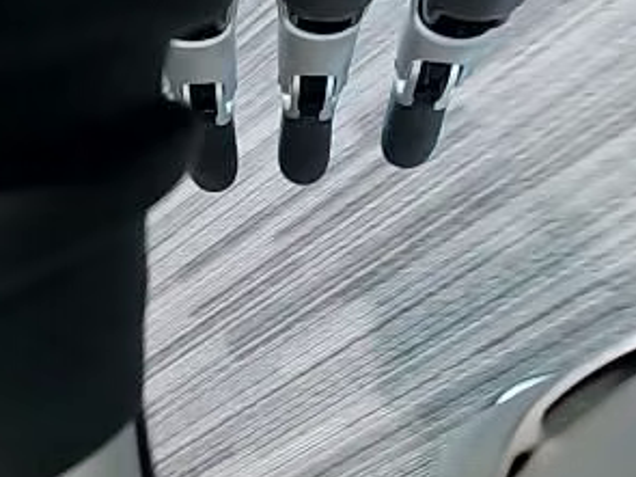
Looking at this photo, would you say the spot at (462, 424) is nearer to the camera than the spot at (67, 9)? Yes or no? no
How distant is the spot at (462, 424) from the spot at (326, 322), in meters? 0.142 m
How far is it from the spot at (67, 9) over to the spot at (559, 182), in meters? 0.545 m
what is distance of the spot at (559, 182) to the camera
(Unit: meters) 0.548 m
please estimate depth for the spot at (531, 78)
(Unit: meters) 0.562 m
Does the spot at (326, 322) fall at a range of less than 0.89 m from the camera? Yes or no? yes
Estimate depth: the spot at (555, 162). (Unit: meters) 0.550 m
